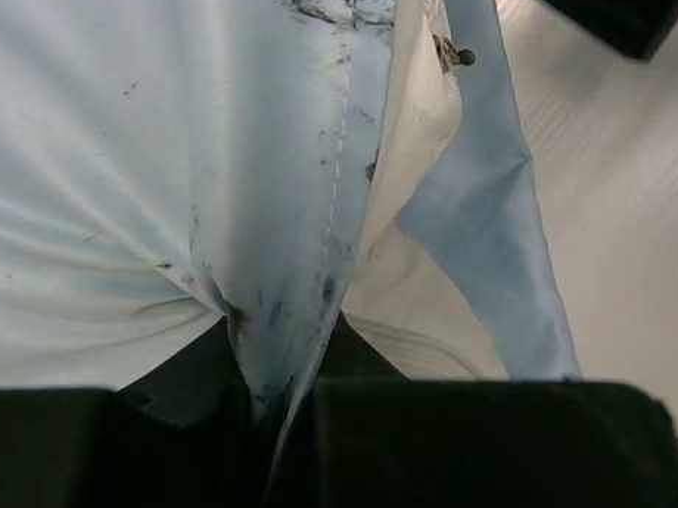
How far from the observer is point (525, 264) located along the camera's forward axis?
306 millimetres

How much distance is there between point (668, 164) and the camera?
1.016ft

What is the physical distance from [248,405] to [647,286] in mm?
298

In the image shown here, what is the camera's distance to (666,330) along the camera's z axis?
329 mm

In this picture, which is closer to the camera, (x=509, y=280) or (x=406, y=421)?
(x=406, y=421)

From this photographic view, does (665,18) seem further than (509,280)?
No

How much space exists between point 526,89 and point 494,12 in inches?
1.75

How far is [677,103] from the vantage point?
0.303m

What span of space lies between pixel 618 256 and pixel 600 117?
77mm

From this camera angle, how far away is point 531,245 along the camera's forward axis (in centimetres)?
30.6

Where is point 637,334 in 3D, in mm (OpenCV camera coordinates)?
(167, 45, 332)

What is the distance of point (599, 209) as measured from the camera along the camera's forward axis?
1.051 feet

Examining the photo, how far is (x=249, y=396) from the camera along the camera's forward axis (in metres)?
0.093

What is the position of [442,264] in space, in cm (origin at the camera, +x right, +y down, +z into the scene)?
(5.6, 0.5, 31.9)

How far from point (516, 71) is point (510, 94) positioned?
0.016 meters

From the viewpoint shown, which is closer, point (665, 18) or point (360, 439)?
point (360, 439)

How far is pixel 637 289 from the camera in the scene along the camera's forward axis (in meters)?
0.327
